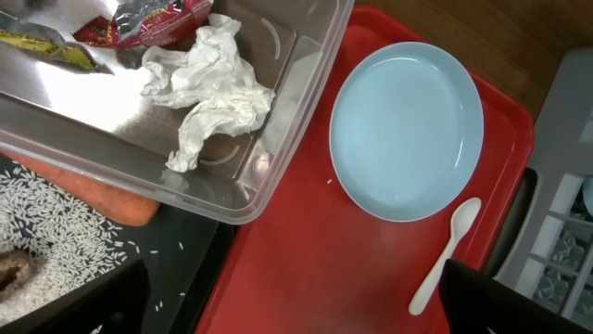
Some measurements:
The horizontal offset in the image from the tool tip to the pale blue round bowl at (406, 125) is 0.120 metres right.
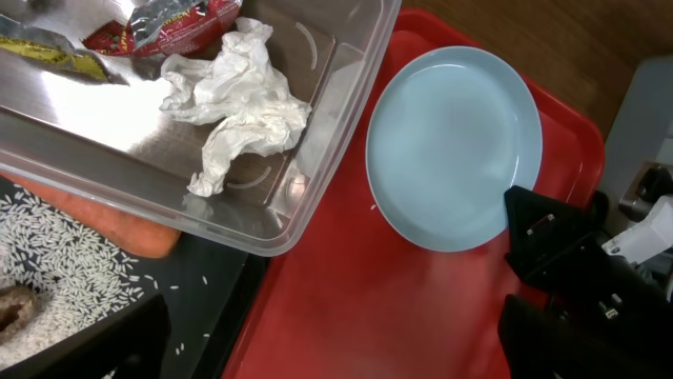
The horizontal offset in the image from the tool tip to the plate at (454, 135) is 0.113 metres right.
